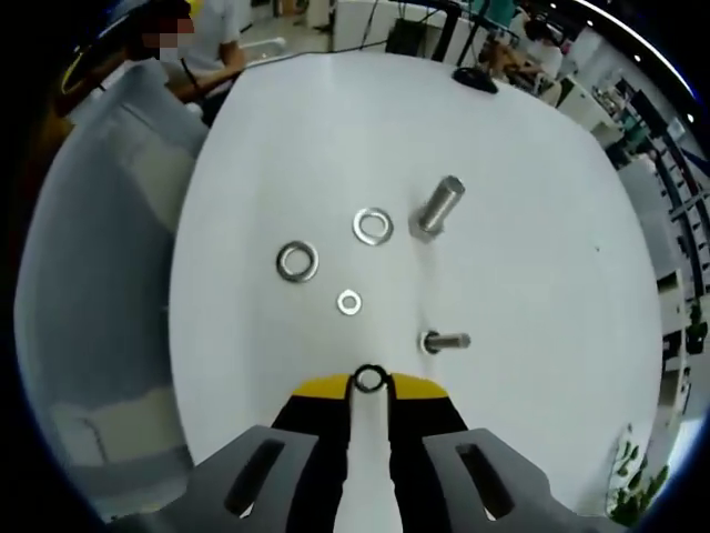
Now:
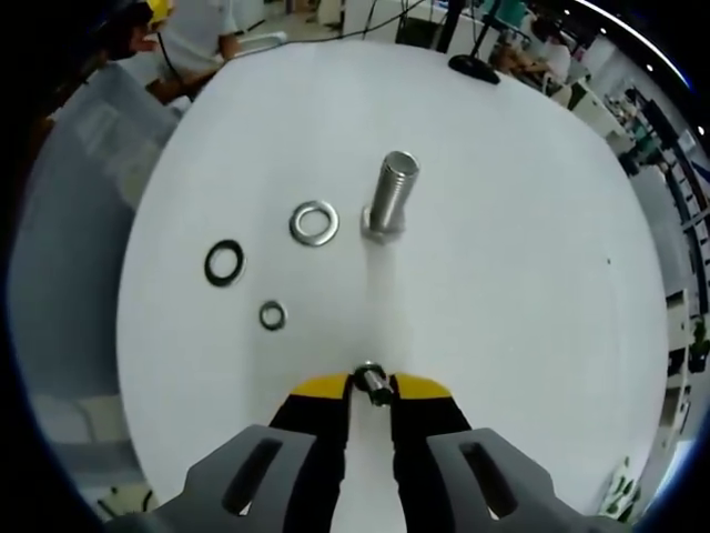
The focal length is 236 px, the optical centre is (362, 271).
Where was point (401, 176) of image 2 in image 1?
[452, 193]
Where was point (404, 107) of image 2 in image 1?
[425, 122]
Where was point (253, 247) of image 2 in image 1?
[321, 247]
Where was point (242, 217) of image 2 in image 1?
[306, 221]
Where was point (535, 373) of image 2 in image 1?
[544, 339]
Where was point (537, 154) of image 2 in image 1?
[535, 159]
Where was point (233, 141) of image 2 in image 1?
[279, 151]
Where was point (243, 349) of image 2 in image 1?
[323, 333]
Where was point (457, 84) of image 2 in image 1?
[464, 97]
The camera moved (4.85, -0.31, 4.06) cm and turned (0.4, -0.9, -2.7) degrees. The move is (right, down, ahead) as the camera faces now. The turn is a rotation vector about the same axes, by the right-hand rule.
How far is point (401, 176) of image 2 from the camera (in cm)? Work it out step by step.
In image 1: (452, 193)
Lens distortion: too large to triangulate
Depth ~ 10.6 cm
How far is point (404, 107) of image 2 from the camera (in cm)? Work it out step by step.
In image 1: (425, 122)
Lens distortion: too large to triangulate
Depth ~ 21.9 cm
